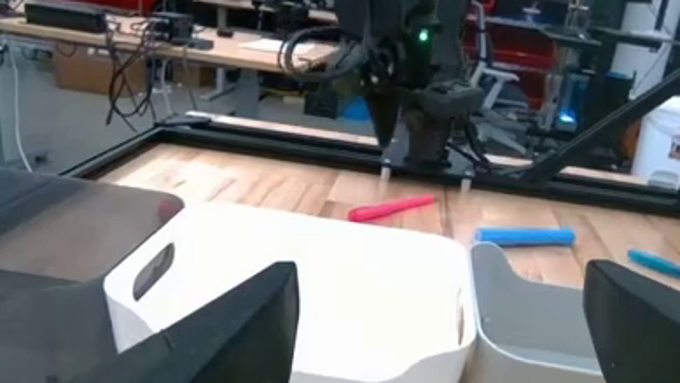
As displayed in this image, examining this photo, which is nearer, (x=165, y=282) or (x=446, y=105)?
(x=165, y=282)

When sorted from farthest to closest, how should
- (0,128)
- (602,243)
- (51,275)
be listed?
(0,128) → (602,243) → (51,275)

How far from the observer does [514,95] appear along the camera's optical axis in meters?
3.643

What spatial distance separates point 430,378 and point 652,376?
20.9 centimetres

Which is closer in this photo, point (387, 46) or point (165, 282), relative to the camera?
point (165, 282)

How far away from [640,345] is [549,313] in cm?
34.1

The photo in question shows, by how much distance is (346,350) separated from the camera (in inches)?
15.35

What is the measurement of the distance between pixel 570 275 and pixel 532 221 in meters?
0.136

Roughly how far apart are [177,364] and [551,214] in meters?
0.709

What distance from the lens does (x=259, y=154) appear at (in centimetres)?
82.2

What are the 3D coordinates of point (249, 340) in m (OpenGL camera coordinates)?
(-0.012, -0.021, -0.080)

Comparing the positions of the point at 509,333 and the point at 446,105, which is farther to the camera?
the point at 446,105

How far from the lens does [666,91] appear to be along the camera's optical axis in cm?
71.2

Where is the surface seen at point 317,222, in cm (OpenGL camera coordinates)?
(-1.4, -2.1, -39.0)

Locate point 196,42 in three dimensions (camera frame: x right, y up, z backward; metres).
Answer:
(-0.491, 0.516, -2.020)

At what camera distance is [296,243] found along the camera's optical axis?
393 mm

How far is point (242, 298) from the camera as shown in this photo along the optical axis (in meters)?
0.088

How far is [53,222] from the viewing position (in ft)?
1.562

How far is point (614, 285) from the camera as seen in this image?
91 millimetres

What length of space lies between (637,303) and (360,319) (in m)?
0.324

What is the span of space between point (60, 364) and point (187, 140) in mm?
539

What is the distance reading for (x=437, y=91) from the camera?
540mm

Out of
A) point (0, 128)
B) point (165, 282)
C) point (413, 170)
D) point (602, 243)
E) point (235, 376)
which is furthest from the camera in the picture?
point (0, 128)
